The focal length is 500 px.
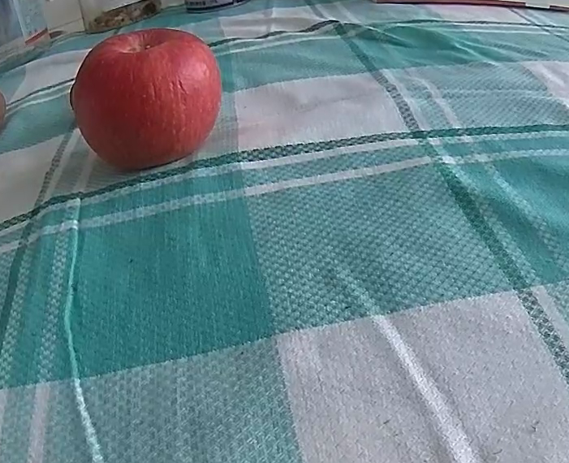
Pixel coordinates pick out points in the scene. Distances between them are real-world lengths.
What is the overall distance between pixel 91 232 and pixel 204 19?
0.290 m

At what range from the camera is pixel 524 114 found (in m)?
0.230

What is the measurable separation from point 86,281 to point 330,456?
11.0cm

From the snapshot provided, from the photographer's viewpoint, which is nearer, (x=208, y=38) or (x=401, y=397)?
(x=401, y=397)

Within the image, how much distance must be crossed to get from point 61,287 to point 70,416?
55 millimetres

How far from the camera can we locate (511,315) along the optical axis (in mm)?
138

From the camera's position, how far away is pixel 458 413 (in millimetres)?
116

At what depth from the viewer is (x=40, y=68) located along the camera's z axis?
39.4 cm

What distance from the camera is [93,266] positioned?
177 millimetres

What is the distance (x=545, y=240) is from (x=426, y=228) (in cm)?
4.3

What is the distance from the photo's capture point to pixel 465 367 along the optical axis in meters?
0.126

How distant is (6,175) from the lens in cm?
25.0

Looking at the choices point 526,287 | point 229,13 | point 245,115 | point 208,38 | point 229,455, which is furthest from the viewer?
point 229,13

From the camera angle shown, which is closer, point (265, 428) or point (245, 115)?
point (265, 428)

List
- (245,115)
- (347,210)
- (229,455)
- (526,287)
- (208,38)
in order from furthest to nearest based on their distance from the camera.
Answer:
(208,38)
(245,115)
(347,210)
(526,287)
(229,455)

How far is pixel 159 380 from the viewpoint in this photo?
0.135 meters

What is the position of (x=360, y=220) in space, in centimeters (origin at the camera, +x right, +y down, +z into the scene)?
(2.7, -0.4, 17.8)

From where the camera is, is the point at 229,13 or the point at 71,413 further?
the point at 229,13

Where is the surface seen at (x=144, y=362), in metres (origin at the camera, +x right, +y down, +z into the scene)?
(-0.042, 0.037, 0.140)

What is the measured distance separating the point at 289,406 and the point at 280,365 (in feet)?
0.044

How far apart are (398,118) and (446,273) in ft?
0.341

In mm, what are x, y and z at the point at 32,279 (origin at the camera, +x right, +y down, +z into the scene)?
(-97, 14, 175)

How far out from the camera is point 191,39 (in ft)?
0.682
